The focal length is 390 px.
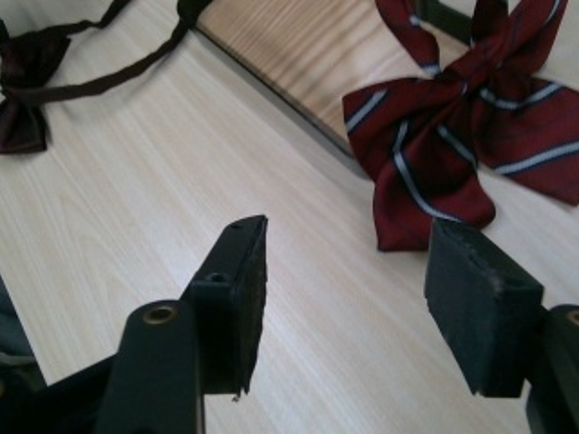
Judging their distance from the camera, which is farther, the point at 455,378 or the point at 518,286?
the point at 455,378

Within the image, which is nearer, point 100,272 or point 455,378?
point 455,378

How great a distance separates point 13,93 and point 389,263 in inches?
11.67

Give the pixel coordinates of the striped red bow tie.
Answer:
(469, 127)

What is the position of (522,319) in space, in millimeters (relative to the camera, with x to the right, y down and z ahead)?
(41, 18, 67)

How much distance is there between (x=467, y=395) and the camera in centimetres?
17.7

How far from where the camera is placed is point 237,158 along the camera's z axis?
25.9cm

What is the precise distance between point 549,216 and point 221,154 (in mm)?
194

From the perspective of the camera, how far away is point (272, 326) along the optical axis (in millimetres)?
218

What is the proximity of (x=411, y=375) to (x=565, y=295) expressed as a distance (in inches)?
3.19

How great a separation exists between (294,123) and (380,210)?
0.096 m

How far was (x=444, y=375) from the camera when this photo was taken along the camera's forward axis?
183mm

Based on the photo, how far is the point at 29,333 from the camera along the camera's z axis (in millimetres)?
271

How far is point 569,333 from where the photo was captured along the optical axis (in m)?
0.060

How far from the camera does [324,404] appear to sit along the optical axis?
0.197 meters

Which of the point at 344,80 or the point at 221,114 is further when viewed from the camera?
the point at 221,114

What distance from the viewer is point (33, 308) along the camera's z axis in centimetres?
27.6

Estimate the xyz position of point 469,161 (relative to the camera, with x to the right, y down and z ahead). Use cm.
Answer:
(9.3, -2.9, 19.9)
